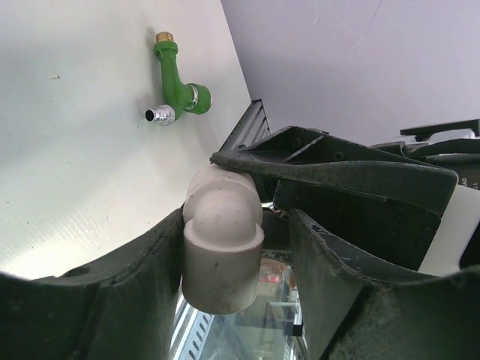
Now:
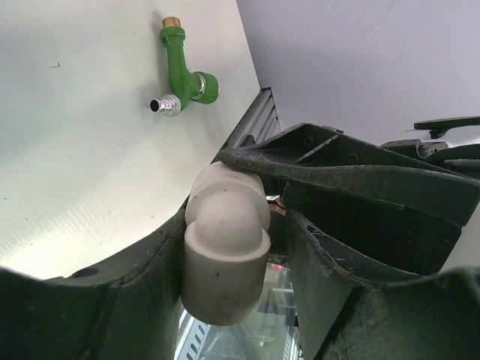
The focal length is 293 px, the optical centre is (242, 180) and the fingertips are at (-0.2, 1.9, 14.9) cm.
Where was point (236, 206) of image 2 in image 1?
[231, 202]
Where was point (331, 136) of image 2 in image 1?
[317, 137]
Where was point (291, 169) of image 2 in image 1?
[280, 167]
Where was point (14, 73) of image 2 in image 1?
[16, 84]
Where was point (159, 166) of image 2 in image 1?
[154, 174]
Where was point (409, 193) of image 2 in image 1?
[391, 185]
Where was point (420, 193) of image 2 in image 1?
[399, 182]
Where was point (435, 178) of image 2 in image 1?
[413, 170]
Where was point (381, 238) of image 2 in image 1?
[368, 230]
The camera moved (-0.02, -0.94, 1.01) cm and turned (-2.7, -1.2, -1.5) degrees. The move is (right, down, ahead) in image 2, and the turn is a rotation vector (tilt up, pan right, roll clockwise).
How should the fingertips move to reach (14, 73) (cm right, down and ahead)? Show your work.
Same point in image 1: (16, 84)
Lens distortion: small
With the camera's turn undone = (16, 84) rotated by (2.7, 1.2, 1.5) degrees = (25, 64)
Disparity in x = 25 - 14 = 11 px
Pixels from centre = 25 - 242 = -217 px
Depth = (focal length * move right - pixels from centre * move ahead) / disparity = (293 * (-0.02) - (-217) * 1.01) / 11 = (-5.86 - (-219.17)) / 11 = 213.31 / 11 = 19.4 cm
Right of the camera: about -15.3 cm
Down from the camera: about -7.2 cm
From the fingertips = (right, down, depth) - fingertips = (-15.3, -7.2, 19.4) - (-0.2, 1.9, 14.9) = (-15.1, -9.1, 4.5) cm
Between the fingers? no
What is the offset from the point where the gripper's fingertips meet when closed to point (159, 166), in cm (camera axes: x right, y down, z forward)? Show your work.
Same point in image 1: (154, 174)
Lens distortion: small
With the camera's turn undone = (154, 174) rotated by (2.7, 1.2, 1.5) degrees = (161, 158)
Disparity in y = 158 - 166 = -8 px, too small to triangulate
Depth by eye: about 31.1 cm
Right of the camera = (x - centre x) * depth / focal length = (159 - 242) * 31.1 / 293 = -8.8 cm
Down from the camera = (y - centre y) * depth / focal length = (166 - 180) * 31.1 / 293 = -1.5 cm
From the fingertips = (right, down, depth) - fingertips = (-8.8, -1.5, 31.1) - (-0.2, 1.9, 14.9) = (-8.6, -3.4, 16.2) cm
Between the fingers? no
